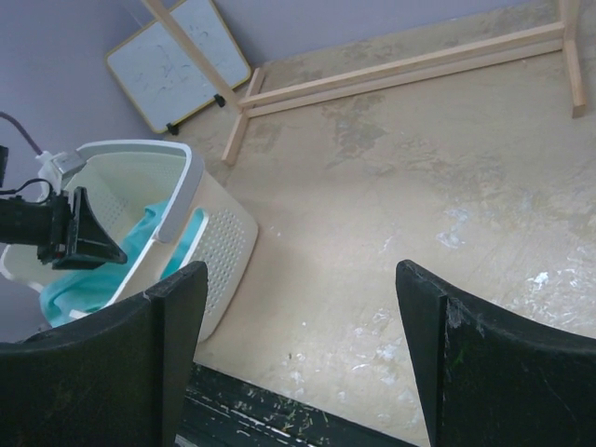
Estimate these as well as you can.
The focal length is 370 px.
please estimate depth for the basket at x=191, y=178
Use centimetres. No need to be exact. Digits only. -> 48
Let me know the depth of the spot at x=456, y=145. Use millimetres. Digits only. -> 538
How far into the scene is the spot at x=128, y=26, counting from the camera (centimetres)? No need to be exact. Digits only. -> 91
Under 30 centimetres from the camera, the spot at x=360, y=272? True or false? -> false
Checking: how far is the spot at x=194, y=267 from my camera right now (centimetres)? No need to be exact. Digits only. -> 13
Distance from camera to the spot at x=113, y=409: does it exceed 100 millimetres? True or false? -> false
